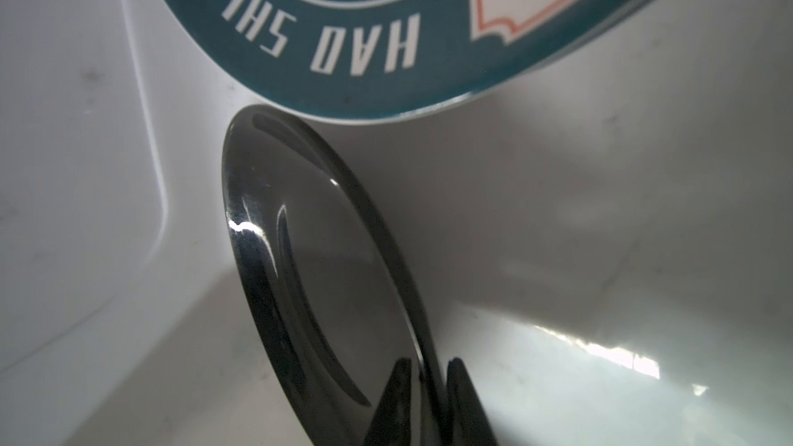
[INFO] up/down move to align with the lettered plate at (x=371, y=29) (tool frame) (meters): 0.089 up
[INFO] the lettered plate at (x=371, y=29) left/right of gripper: left
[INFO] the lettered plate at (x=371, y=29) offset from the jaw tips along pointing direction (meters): 0.013
